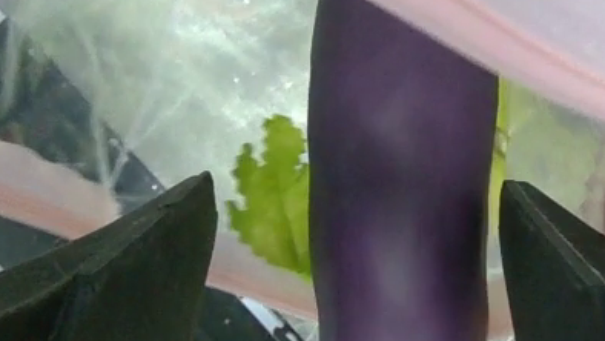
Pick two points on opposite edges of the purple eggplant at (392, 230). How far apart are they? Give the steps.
Physical span ≈ 3.9 cm
Endpoints: (310, 230), (484, 230)
Span in pixels = 484 - 310 = 174 px
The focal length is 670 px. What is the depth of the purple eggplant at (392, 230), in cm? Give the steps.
Distance from the camera = focal length · physical span / span in pixels = 670 · 3.9 / 174 = 15.0 cm
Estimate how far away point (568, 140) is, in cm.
33.3
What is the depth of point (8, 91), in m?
0.406
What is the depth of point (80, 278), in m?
0.086
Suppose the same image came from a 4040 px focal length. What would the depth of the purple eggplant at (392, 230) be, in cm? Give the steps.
Distance from the camera = focal length · physical span / span in pixels = 4040 · 3.9 / 174 = 90.6 cm
